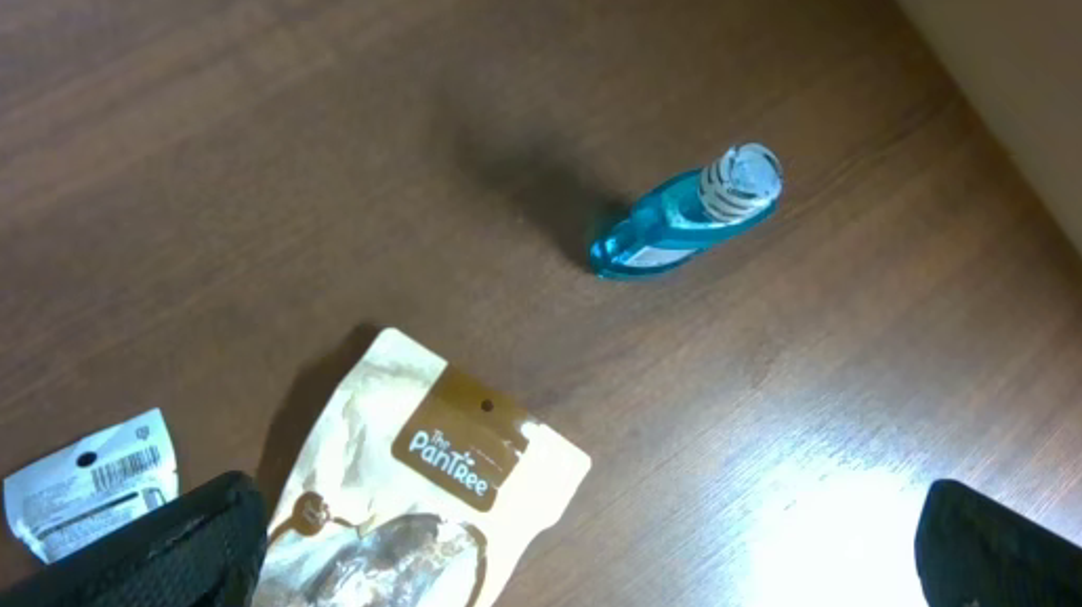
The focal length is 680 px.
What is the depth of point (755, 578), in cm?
45.3
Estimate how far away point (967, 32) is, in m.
0.555
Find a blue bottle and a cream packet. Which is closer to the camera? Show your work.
Blue bottle: pixel (713, 200), depth ≈ 32.9 cm
Cream packet: pixel (433, 477), depth ≈ 38.7 cm
Compare the depths: 32.9 < 38.7
Answer: blue bottle
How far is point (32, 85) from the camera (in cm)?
41.6
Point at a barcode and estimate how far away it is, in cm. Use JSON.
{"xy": [143, 461], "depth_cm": 37.7}
